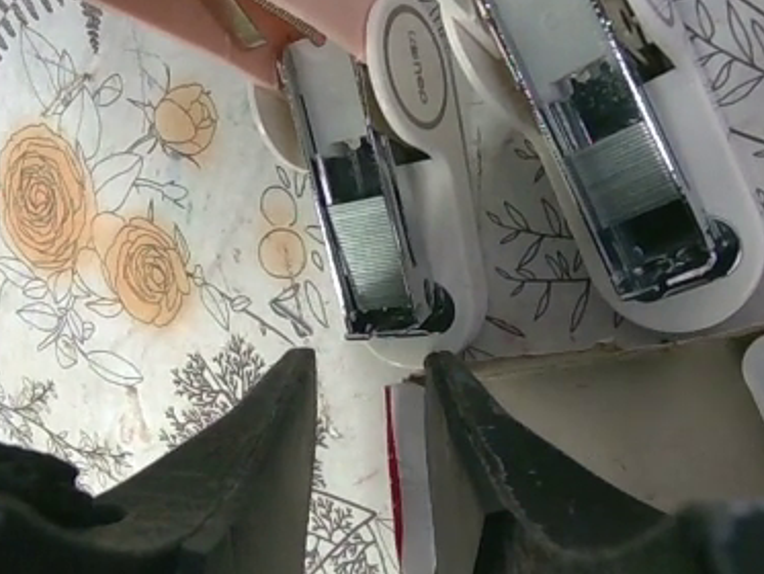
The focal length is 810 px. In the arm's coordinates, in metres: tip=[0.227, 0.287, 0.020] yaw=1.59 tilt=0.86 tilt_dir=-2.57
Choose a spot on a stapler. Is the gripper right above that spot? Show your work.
Stapler: pixel (564, 31)
Spot straight below the gripper: (391, 361)
Error right in the image ≈ 0.037 m
Error up in the image ≈ 0.057 m
Image right, in the arm's axes = (cos(yaw), sin(yaw)) = (cos(1.59), sin(1.59)) = (-0.019, 1.000)
Image up, in the arm's axes = (-sin(yaw), cos(yaw)) = (-1.000, -0.019)
Move = error right * image right + error up * image up = 0.037 * (-0.019, 1.000) + 0.057 * (-1.000, -0.019) = (-0.058, 0.036) m
Target = tip + move = (0.227, 0.287) + (-0.058, 0.036) = (0.169, 0.323) m
Distance to move = sqrt((-0.058)^2 + 0.036^2) = 0.068 m
Lined up (within 0.02 m)? 0.068 >= 0.02, so no
